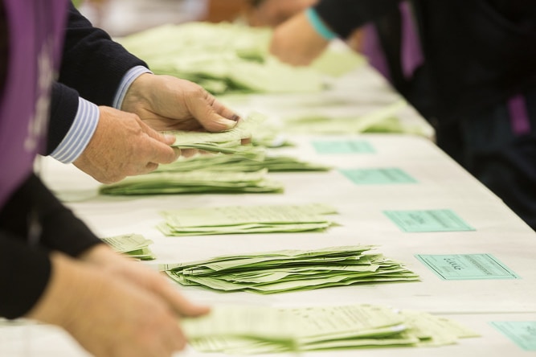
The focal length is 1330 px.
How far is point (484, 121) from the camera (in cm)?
245.6
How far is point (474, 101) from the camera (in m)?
2.443
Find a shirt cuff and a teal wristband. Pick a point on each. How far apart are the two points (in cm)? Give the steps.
Shirt cuff: pixel (78, 133), depth ≈ 159.8 cm
Teal wristband: pixel (319, 25), depth ≈ 257.7 cm
Difference in the image plane ≈ 40.9 cm
Depth difference = 257.7 − 159.8 = 97.9 cm
Distance = √(difference in the image plane² + depth difference²) = √(40.9² + 97.9²) = 106.1 cm
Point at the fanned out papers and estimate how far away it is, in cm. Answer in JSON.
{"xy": [318, 329], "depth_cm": 139.3}
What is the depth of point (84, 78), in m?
1.777
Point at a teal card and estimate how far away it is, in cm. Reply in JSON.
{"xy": [467, 267], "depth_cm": 159.9}
